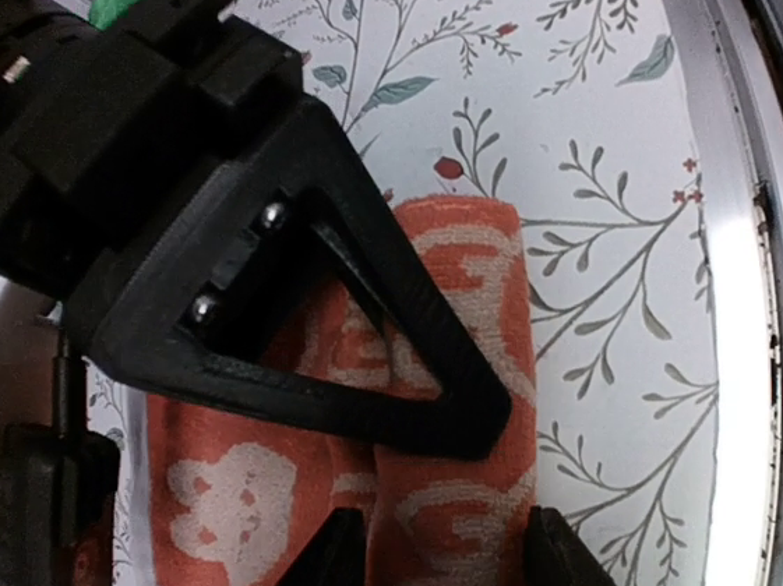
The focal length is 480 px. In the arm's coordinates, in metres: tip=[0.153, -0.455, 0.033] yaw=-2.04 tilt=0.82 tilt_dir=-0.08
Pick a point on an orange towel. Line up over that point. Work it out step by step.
Orange towel: pixel (243, 489)
Where the gripper would land: (444, 528)
Error right in the image ≈ -0.077 m
Error up in the image ≈ -0.001 m
Image right, in the arm's axes = (cos(yaw), sin(yaw)) = (cos(-2.04), sin(-2.04)) = (-0.452, -0.892)
Image up, in the arm's axes = (-sin(yaw), cos(yaw)) = (0.892, -0.452)
Move = error right * image right + error up * image up = -0.077 * (-0.452, -0.892) + (-0.001) * (0.892, -0.452) = (0.034, 0.069) m
New position = tip + move = (0.153, -0.455) + (0.034, 0.069) = (0.187, -0.386) m
Length of the move = sqrt(0.034^2 + 0.069^2) = 0.077 m
Lined up already (within 0.02 m)? 0.077 >= 0.02, so no
